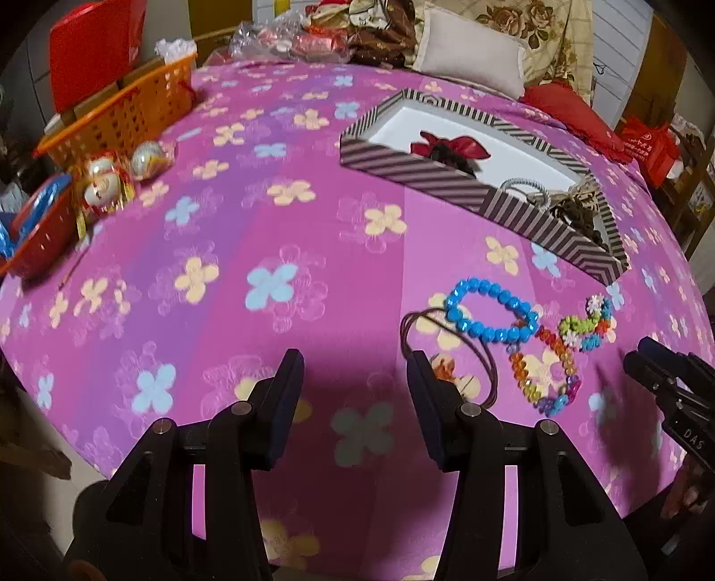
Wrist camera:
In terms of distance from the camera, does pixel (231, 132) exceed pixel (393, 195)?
Yes.
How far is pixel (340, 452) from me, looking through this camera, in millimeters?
Approx. 131mm.
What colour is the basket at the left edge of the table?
Orange
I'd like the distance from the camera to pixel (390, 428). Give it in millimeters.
Approx. 139mm.
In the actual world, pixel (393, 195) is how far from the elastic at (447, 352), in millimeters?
Approx. 149mm.
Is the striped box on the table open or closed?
The striped box is open, with a few things lying inside it.
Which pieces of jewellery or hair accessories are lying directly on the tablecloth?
There is a beaded bracelet, some multicoloured beaded pieces and a thin dark cord loop with a small ornament.
